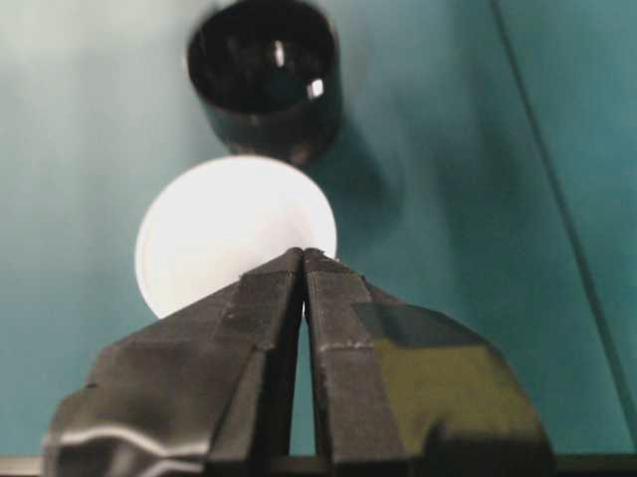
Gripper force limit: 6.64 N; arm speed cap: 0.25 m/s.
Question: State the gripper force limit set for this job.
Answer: 6.64 N

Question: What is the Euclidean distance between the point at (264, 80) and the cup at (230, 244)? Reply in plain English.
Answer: The Euclidean distance from the point at (264, 80) to the cup at (230, 244) measures 9.6 cm.

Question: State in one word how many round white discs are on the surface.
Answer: One

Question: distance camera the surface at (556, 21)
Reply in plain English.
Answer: The photo places the surface at (556, 21) at a depth of 36.5 cm.

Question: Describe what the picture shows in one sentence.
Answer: A dark gripper reaches over a teal surface towards a round white disc, with a black cup-like container just beyond it.

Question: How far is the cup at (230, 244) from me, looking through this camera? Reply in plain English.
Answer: Along the camera's viewing axis, the cup at (230, 244) is 29.0 cm out.

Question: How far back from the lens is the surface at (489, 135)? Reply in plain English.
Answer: The camera is separated from the surface at (489, 135) by 34.1 cm.

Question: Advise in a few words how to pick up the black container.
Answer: Grip its sides or rim gently.

